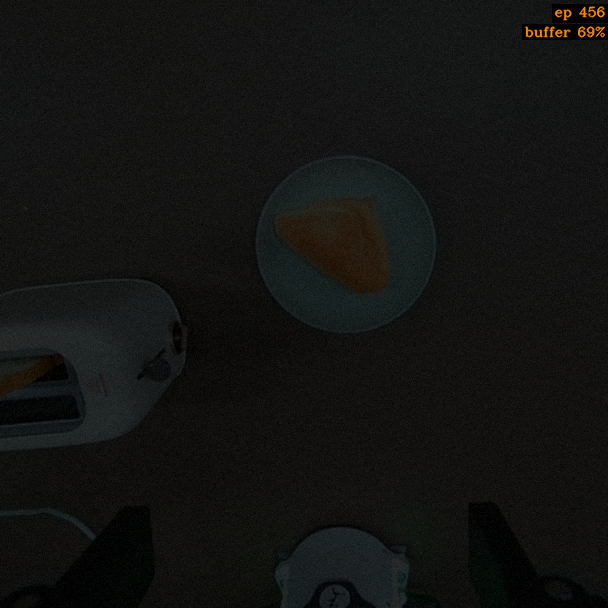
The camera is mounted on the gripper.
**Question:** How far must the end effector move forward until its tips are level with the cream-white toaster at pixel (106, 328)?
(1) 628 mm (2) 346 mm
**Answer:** (2)

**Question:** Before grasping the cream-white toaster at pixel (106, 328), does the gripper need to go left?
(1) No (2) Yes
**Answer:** (2)

